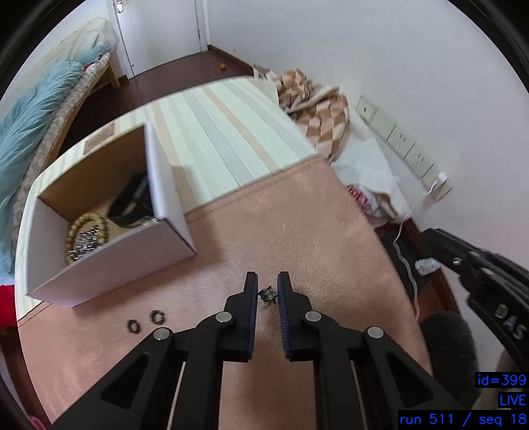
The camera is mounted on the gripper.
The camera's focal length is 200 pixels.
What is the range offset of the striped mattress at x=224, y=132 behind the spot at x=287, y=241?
About 62 millimeters.
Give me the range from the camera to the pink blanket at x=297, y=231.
About 185 millimeters.
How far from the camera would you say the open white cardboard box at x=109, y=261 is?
About 111 millimeters.
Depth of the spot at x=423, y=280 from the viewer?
About 569 millimeters.
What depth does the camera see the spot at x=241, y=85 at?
About 307 millimeters.
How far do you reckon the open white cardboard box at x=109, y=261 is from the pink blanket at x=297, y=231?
About 160 millimeters.
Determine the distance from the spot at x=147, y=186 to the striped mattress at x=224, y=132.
About 129 millimeters.
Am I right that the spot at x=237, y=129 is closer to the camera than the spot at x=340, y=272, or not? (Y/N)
N.
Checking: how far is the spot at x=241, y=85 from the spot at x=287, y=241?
About 306 millimeters.
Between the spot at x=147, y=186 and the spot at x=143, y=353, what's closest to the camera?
The spot at x=143, y=353.
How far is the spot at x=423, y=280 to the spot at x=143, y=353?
About 836 millimeters.
